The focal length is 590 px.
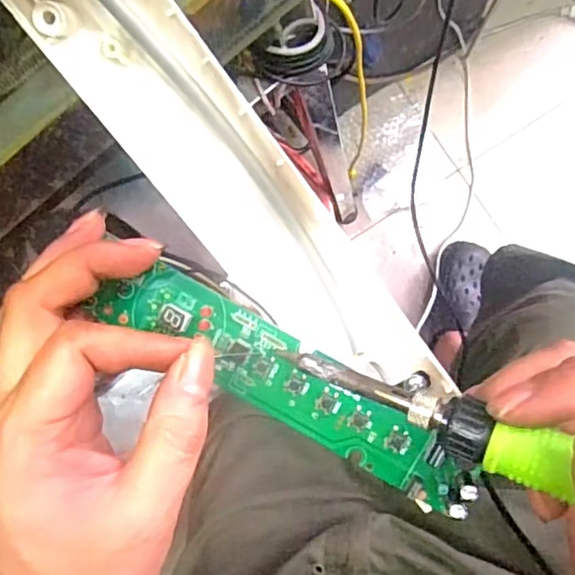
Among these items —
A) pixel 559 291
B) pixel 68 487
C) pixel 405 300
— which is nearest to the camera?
pixel 68 487

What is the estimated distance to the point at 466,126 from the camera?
3.554 feet

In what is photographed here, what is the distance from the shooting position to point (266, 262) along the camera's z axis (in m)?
0.24

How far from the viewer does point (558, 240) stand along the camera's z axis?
3.458 ft

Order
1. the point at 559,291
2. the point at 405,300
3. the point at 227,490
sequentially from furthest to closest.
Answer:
1. the point at 405,300
2. the point at 227,490
3. the point at 559,291

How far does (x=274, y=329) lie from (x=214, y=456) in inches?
15.97

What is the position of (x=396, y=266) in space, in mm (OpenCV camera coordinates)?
(195, -38, 1062)

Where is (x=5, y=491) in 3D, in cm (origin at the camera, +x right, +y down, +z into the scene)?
(-9.3, 6.7, 19.2)

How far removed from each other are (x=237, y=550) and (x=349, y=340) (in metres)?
0.35

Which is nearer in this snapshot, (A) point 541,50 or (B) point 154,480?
(B) point 154,480

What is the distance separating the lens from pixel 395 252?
106.2 centimetres

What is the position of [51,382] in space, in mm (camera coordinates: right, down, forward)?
(-79, 32, 197)

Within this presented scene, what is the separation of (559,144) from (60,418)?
108.9cm

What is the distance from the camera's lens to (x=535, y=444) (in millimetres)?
183

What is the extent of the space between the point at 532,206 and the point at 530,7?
355mm

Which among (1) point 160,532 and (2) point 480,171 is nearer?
(1) point 160,532

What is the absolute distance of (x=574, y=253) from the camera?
105.0 cm

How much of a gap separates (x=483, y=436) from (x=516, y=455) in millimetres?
11

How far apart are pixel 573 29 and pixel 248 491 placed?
3.291ft

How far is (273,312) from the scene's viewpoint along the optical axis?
24.6 centimetres

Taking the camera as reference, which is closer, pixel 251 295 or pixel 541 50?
pixel 251 295

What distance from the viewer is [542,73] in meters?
1.08

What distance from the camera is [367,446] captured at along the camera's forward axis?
0.790 ft
